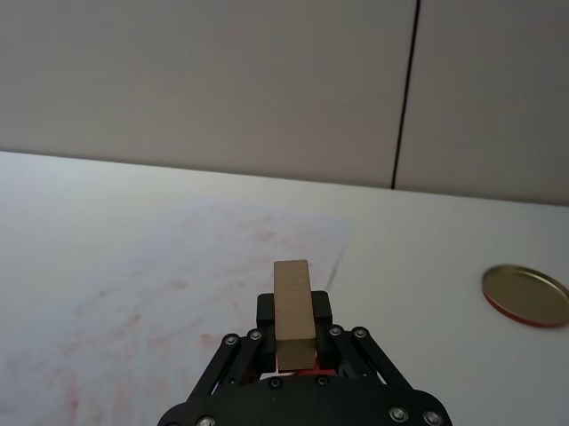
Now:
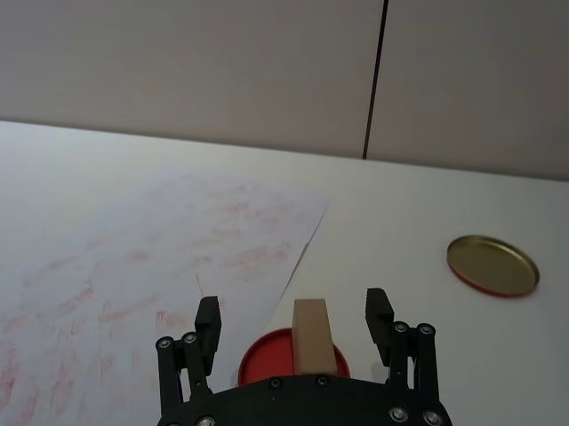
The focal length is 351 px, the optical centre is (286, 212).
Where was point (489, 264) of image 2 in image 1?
[522, 293]
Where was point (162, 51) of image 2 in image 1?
[197, 89]
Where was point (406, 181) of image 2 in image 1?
[433, 209]
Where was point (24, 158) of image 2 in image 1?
[70, 189]
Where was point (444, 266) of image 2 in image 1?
[478, 295]
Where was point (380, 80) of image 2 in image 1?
[405, 112]
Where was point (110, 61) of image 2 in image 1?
[148, 98]
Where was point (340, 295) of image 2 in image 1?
[375, 324]
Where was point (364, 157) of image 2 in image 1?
[393, 187]
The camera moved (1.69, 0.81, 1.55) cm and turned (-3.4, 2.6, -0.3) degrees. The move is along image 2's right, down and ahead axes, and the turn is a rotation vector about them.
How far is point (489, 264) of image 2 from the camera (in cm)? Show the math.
Match in image 1: (522, 293)
Lens distortion: small
Corrected for the turn = (522, 293) rotated by (3.4, -2.6, 0.3) degrees = (497, 270)
Parallax in x = 497 − 489 = 8 px, too small to triangulate
Estimated depth ≈ 29.7 cm
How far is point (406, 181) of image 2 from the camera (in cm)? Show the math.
Match in image 1: (433, 209)
Lens distortion: small
Corrected for the turn = (433, 209) rotated by (3.4, -2.6, 0.3) degrees = (415, 189)
Parallax in x = 415 − 406 = 9 px, too small to triangulate
Estimated depth ≈ 39.8 cm
